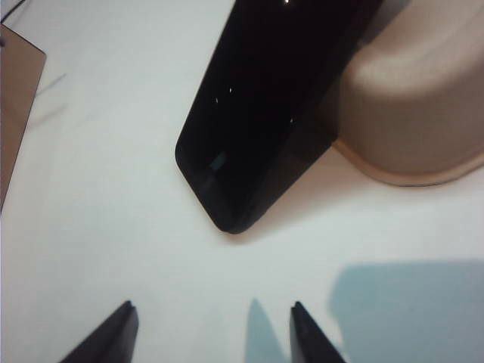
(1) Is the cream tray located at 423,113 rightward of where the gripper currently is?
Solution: yes
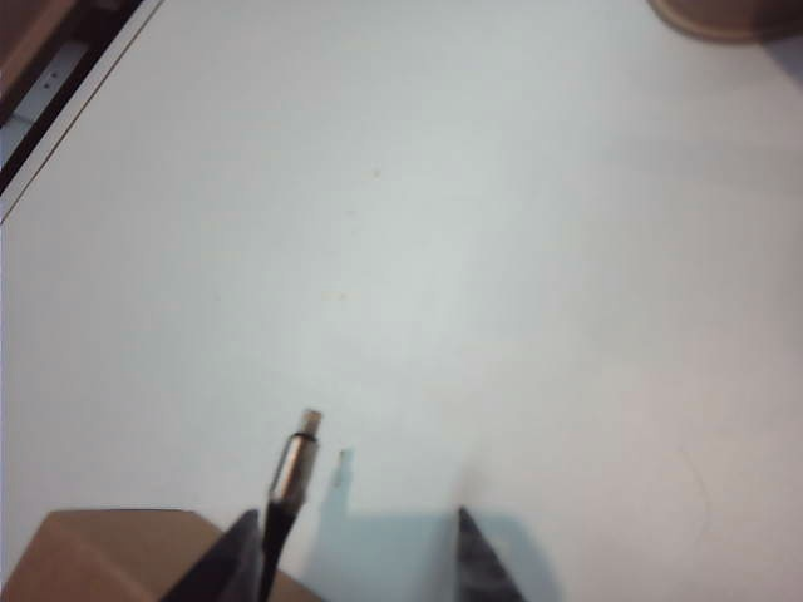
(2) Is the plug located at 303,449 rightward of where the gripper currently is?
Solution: no
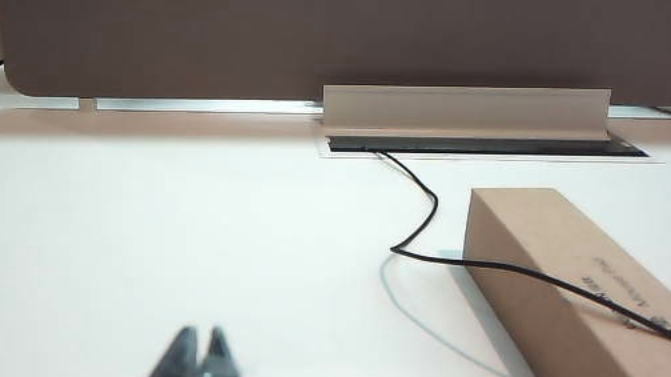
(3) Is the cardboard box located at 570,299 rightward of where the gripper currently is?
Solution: yes
